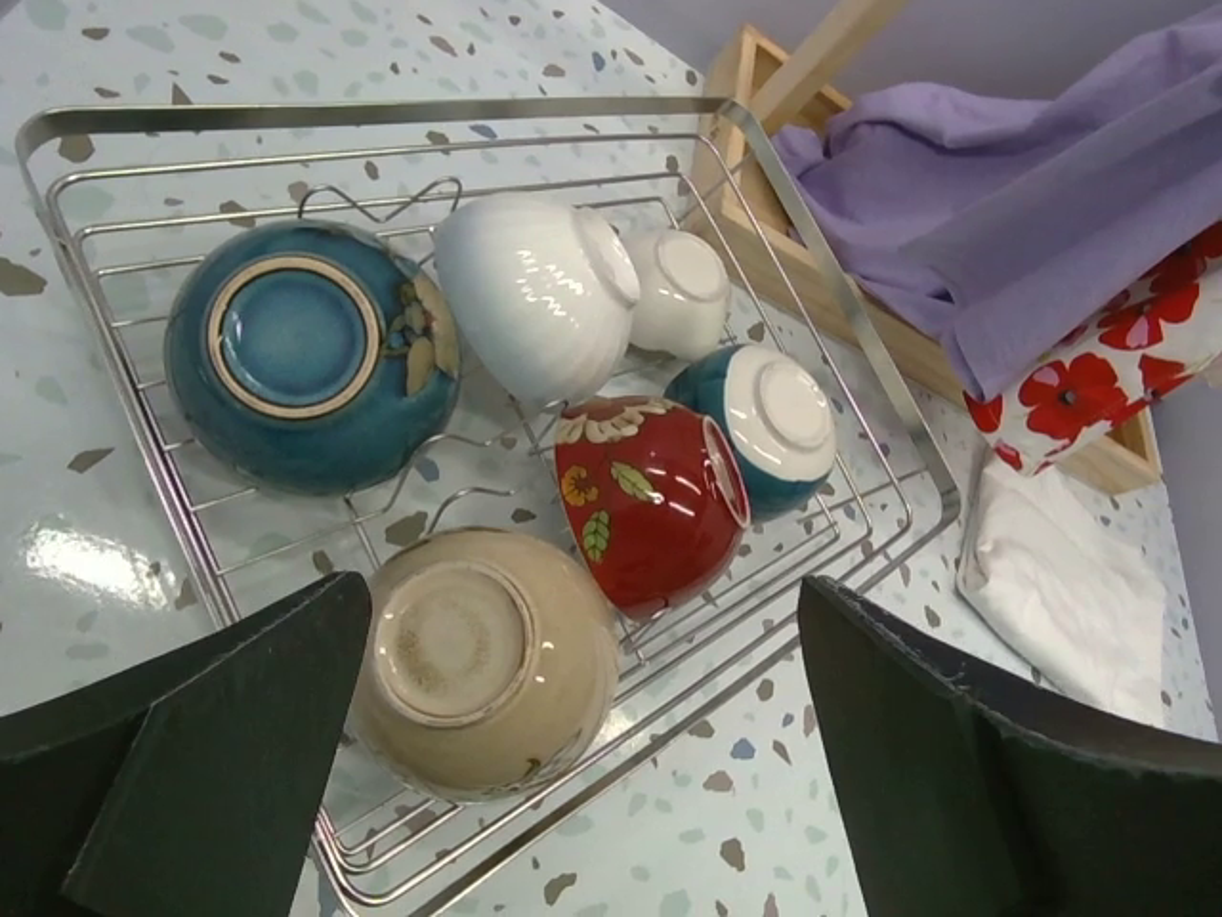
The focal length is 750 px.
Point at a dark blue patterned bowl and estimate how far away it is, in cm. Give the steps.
Pixel: (312, 342)
Endpoints: (210, 255), (410, 455)
Span in pixels = sqrt((410 - 210)^2 + (455 - 255)^2) = 283 px
Real span: about 10.7 cm
Depth = focal length * real span / span in pixels = 750 * 10.7 / 283 = 28.4 cm
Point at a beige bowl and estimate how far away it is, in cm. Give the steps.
Pixel: (485, 686)
Endpoints: (467, 800), (510, 533)
Span in pixels = sqrt((510 - 467)^2 + (800 - 533)^2) = 270 px
Real span: about 10.0 cm
Depth = focal length * real span / span in pixels = 750 * 10.0 / 270 = 27.8 cm
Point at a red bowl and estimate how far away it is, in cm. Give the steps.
Pixel: (652, 482)
Endpoints: (612, 400), (696, 593)
Span in pixels = sqrt((696 - 612)^2 + (593 - 400)^2) = 210 px
Real span: about 9.9 cm
Depth = focal length * real span / span in pixels = 750 * 9.9 / 210 = 35.4 cm
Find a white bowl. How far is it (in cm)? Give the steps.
Pixel: (537, 277)
Endpoints: (502, 195), (588, 395)
Span in pixels = sqrt((588 - 502)^2 + (395 - 195)^2) = 218 px
Real span: about 10.4 cm
Depth = focal length * real span / span in pixels = 750 * 10.4 / 218 = 35.8 cm
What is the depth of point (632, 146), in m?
0.592
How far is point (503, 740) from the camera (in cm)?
26.3
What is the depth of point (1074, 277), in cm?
43.4
